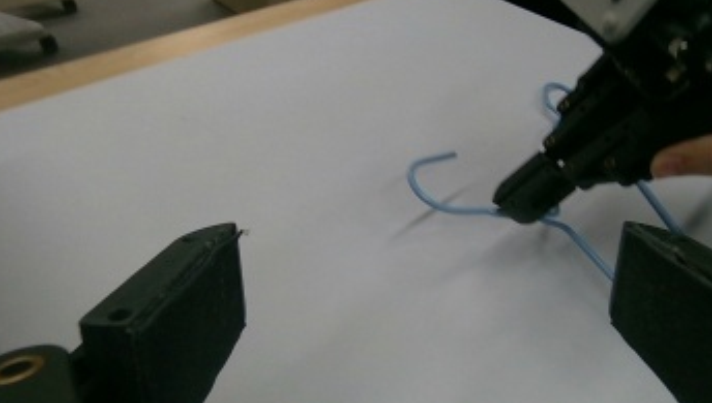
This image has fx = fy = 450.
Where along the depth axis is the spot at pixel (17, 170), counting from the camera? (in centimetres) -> Somewhere near 33.4 cm.
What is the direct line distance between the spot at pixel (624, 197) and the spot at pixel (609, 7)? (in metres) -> The distance is about 0.192 m.
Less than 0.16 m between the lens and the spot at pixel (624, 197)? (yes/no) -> No.
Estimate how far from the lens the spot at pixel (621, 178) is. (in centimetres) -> Somewhere near 21.6 cm.
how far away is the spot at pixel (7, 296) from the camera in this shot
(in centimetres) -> 25.8 cm.
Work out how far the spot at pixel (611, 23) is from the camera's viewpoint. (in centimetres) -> Estimated at 17.8 cm.
